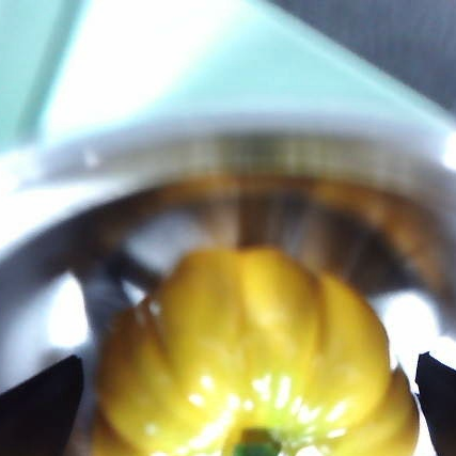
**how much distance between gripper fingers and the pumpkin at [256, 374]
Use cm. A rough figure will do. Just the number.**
3

